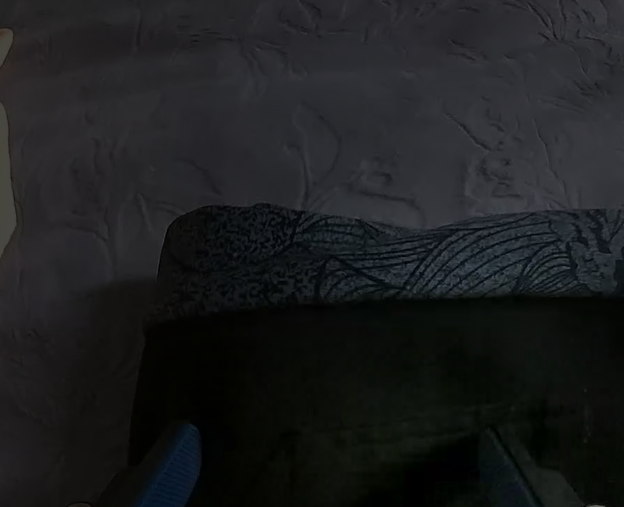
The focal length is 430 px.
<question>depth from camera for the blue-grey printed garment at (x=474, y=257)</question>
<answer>about 11.8 centimetres</answer>
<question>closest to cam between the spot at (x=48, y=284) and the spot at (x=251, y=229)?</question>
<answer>the spot at (x=251, y=229)</answer>
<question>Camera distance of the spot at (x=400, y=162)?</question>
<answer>about 18.9 centimetres</answer>
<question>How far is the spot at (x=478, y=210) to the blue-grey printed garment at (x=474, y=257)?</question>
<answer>about 7.3 centimetres</answer>
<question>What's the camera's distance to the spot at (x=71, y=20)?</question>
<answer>about 23.9 centimetres</answer>
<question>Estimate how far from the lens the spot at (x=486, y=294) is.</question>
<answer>about 11.8 centimetres</answer>
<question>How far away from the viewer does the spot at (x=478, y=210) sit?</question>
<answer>about 18.2 centimetres</answer>
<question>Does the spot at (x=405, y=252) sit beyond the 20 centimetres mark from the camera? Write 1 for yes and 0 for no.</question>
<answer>0</answer>
